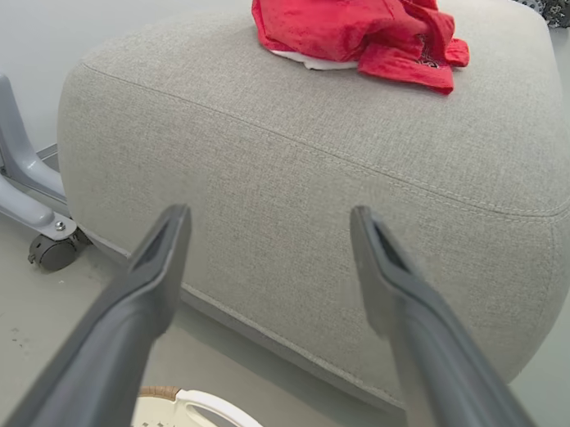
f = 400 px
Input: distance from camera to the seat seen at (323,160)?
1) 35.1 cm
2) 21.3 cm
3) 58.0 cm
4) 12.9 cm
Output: 1
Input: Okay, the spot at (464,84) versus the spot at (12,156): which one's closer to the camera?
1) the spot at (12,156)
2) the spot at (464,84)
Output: 2
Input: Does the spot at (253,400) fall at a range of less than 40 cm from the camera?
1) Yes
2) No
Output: 2
